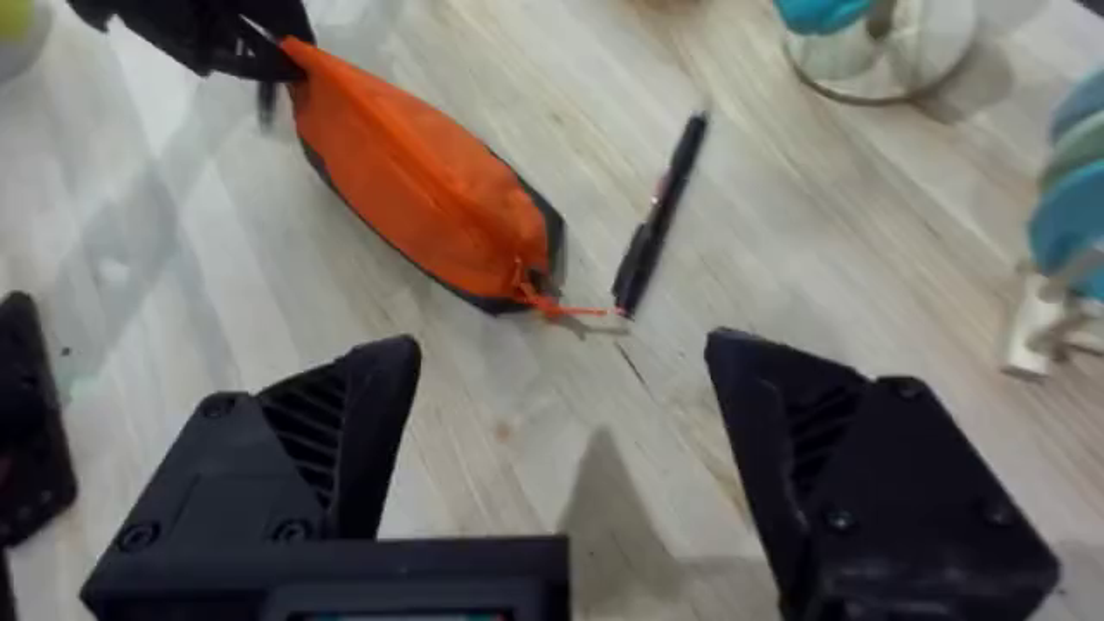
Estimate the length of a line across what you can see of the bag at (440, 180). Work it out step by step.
Real size ≈ 8.2 cm
Edge pixels: (389, 242), (476, 138)
Size in the image = √((476 - 389)² + (242 - 138)²) = 136 px
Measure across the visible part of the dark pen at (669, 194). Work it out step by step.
Real size ≈ 13.7 cm
Edge pixels: (617, 311), (706, 112)
Size in the image = √((706 - 617)² + (311 - 112)²) = 218 px
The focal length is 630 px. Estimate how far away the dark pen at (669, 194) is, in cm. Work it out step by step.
Distance from the camera = focal length × real size / size in the image = 630 × 13.7 / 218 = 39.6 cm
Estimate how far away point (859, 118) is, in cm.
36.1
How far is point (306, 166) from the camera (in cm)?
48.0
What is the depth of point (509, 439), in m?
0.367
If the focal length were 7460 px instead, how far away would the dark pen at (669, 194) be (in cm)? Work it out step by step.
Distance from the camera = focal length × real size / size in the image = 7460 × 13.7 / 218 = 468.8 cm
